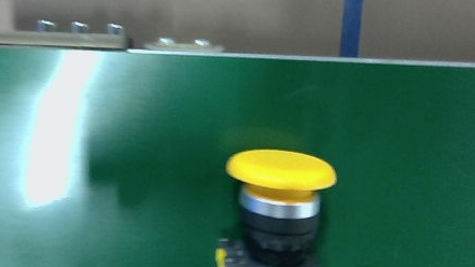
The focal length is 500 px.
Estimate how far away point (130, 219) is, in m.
0.233
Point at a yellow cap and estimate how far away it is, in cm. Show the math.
Pixel: (280, 174)
Edges: (226, 170), (335, 180)
Size in pixels = √((335 - 226)² + (180 - 170)²) = 109 px
True size ≈ 4.8 cm
Distance = focal length × true size / size in pixels = 500 × 4.8 / 109 = 22.0 cm
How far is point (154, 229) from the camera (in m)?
0.233
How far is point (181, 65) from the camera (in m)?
0.227
